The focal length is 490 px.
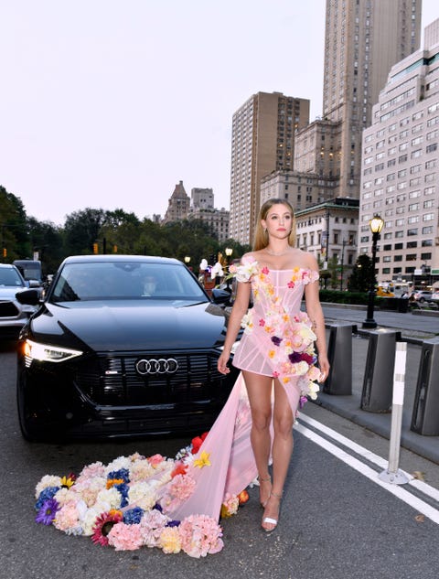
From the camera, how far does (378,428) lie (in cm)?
491

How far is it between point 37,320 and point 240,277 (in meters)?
2.18

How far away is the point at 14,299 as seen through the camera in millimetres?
9609

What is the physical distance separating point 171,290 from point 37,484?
250 centimetres

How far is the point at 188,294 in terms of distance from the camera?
5285 mm

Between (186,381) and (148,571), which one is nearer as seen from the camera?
(148,571)

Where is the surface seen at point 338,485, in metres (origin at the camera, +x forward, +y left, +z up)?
(3.57, -0.86, -1.42)

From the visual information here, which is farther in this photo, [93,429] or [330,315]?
[330,315]

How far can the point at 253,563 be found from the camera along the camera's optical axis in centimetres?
253

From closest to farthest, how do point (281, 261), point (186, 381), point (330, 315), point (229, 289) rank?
point (281, 261) < point (186, 381) < point (229, 289) < point (330, 315)

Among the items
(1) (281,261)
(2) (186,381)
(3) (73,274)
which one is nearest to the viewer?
(1) (281,261)

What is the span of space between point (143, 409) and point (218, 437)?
2.20 ft

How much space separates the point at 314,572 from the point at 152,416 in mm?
1428

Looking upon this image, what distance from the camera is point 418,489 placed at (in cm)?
354

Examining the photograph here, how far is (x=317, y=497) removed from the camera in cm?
336

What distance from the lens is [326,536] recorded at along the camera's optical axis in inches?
112

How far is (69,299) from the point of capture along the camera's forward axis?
190 inches

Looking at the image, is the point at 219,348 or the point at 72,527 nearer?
the point at 72,527

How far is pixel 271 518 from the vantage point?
2873 millimetres

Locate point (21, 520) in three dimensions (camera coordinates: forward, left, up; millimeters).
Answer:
(2932, 1176, -1375)

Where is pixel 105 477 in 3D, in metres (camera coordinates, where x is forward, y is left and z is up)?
(3.36, 0.78, -1.28)

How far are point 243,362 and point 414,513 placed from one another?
1.53 metres

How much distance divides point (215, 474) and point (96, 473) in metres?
1.00
